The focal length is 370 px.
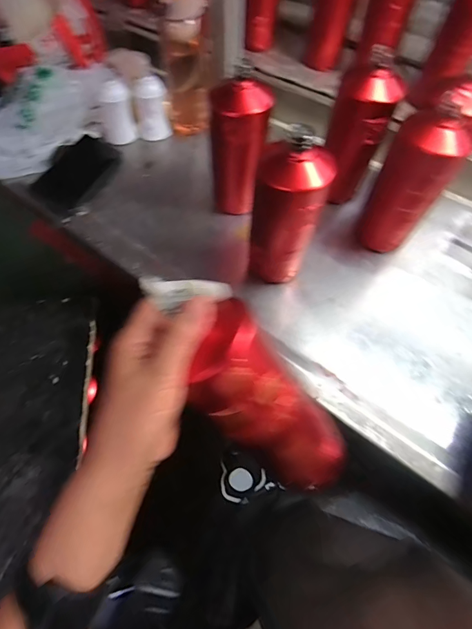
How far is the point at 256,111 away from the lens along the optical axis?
43.4 cm

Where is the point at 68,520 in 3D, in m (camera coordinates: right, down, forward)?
(-0.105, 0.125, 0.232)

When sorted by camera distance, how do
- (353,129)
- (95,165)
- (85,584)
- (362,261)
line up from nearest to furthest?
(85,584), (353,129), (362,261), (95,165)

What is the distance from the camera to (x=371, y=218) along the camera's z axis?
1.696ft

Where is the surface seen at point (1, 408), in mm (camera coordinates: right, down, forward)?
(-352, 138, 537)

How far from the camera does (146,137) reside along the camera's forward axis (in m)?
0.65

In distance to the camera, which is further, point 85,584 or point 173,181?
point 173,181

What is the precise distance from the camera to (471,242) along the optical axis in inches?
21.72

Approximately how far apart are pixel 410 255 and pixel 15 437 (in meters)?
0.63

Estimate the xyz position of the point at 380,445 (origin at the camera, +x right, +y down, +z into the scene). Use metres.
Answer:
(0.152, 0.136, 0.423)

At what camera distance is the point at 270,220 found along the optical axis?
1.359 ft

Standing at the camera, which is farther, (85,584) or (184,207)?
(184,207)

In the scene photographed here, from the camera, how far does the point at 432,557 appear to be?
1.098 ft

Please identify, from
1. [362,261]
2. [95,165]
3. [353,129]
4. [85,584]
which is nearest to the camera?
[85,584]

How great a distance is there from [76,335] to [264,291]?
32.7cm

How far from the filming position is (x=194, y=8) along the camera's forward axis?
0.50m

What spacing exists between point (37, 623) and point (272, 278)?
1.296 feet

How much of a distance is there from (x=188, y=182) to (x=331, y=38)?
15.86 inches

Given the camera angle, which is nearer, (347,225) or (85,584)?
(85,584)

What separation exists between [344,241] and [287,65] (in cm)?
42.8

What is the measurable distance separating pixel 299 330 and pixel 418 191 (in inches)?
8.84

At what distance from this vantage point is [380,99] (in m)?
0.45

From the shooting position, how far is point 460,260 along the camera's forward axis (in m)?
0.55
